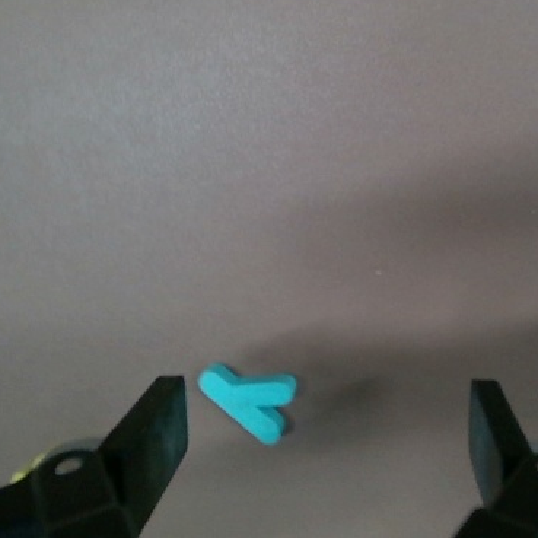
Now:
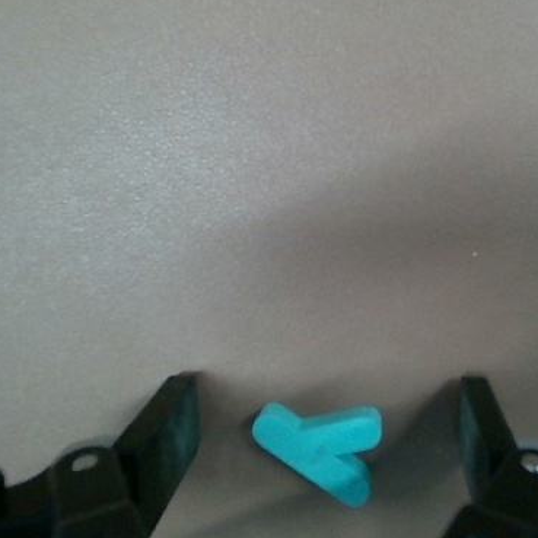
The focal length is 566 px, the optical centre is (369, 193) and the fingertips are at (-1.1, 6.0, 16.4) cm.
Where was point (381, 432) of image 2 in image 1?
[294, 391]
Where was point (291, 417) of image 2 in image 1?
[229, 375]
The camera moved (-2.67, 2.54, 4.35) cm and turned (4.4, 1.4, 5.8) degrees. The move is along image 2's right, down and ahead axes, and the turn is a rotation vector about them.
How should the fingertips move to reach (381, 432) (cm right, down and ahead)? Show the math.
Match in image 1: (294, 391)
Lens distortion: small
With the camera's turn undone = (294, 391) rotated by (-4.4, -1.4, -5.8) degrees = (301, 450)
Shift in x = 301 - 381 = -80 px
Pixels from centre = 301 - 369 = -68 px
Depth = (focal length · move right - pixels from centre · move ahead) / shift = (566 · (-2.67) - (-68) · 4.35) / (-80) = (-1511.22 - (-295.8)) / (-80) = -1215.42 / (-80) = 15.2 cm
Right of the camera = (x - centre x) · depth / focal length = (381 - 369) · 15.2 / 566 = 0.3 cm
Down from the camera = (y - centre y) · depth / focal length = (432 - 193) · 15.2 / 566 = 6.4 cm
From the fingertips = (right, down, depth) - fingertips = (0.3, 6.4, 15.2) - (-1.1, 6.0, 16.4) = (1.4, 0.4, -1.2) cm
Would closing now pinch that exact spot? yes
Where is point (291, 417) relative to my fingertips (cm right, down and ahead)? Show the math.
Match in image 1: (229, 375)
Lens distortion: small
With the camera's turn undone = (229, 375) rotated by (-4.4, -1.4, -5.8) degrees = (232, 440)
Shift in x = 232 - 291 = -59 px
Pixels from centre = 232 - 369 = -137 px
Depth = (focal length · move right - pixels from centre · move ahead) / shift = (566 · (-2.67) - (-137) · 4.35) / (-59) = (-1511.22 - (-595.95)) / (-59) = -915.27 / (-59) = 15.5 cm
Right of the camera = (x - centre x) · depth / focal length = (291 - 369) · 15.5 / 566 = -2.1 cm
Down from the camera = (y - centre y) · depth / focal length = (417 - 193) · 15.5 / 566 = 6.1 cm
From the fingertips = (right, down, depth) - fingertips = (-2.1, 6.1, 15.5) - (-1.1, 6.0, 16.4) = (-1.0, 0.1, -0.9) cm
Would closing now pinch that exact spot? yes
